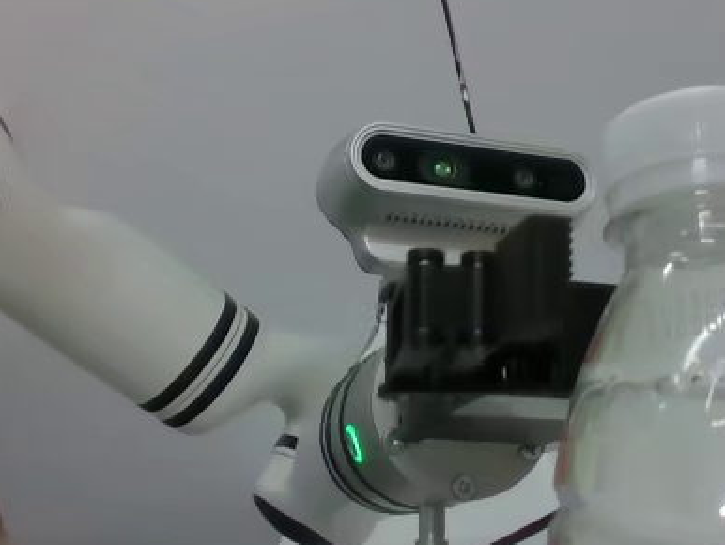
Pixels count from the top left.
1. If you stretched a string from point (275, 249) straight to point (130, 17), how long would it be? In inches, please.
Just about 7 inches.
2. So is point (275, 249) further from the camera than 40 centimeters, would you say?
yes
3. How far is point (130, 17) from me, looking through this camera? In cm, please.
Close to 79 centimeters.
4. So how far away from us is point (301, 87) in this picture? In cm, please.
Somewhere near 80 centimeters.
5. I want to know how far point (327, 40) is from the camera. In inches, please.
Approximately 31 inches.
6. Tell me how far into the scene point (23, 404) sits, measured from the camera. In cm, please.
It's roughly 83 centimeters from the lens.
